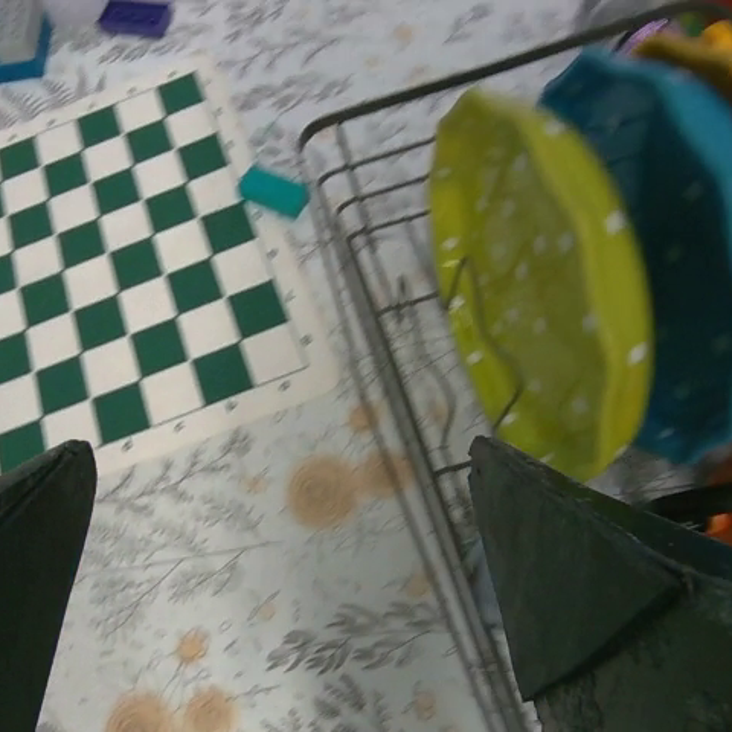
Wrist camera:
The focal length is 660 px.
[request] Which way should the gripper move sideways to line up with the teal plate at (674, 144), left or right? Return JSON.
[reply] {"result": "right"}
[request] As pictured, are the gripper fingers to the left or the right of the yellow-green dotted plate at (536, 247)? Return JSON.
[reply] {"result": "left"}
